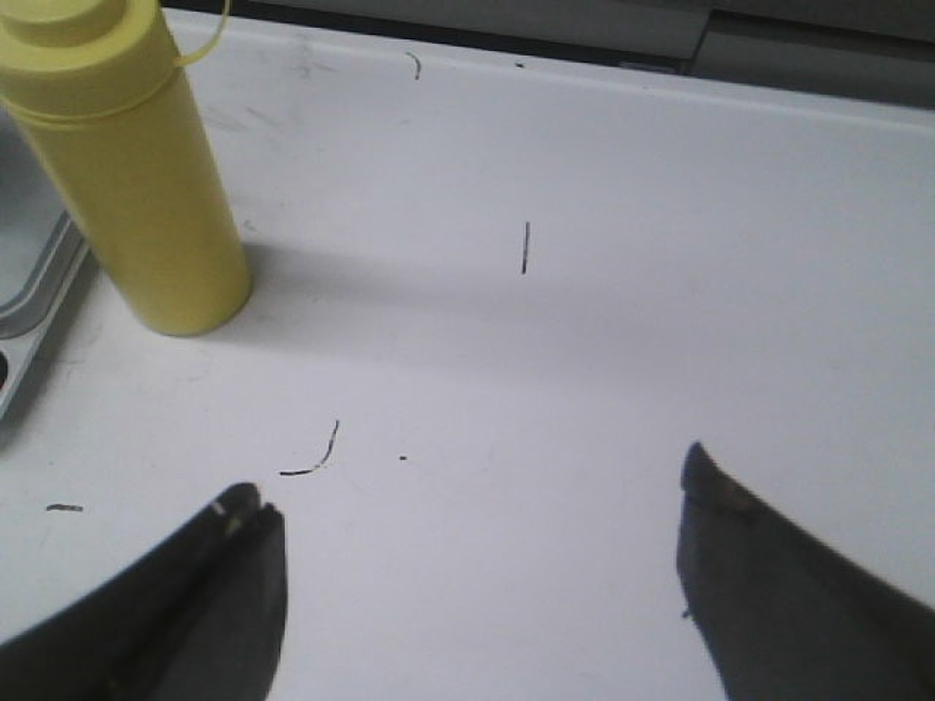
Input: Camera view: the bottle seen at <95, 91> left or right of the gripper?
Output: left
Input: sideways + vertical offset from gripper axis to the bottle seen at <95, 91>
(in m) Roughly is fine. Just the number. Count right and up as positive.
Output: (-0.12, 0.06)
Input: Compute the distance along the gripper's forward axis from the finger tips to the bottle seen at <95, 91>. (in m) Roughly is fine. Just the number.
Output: 0.15
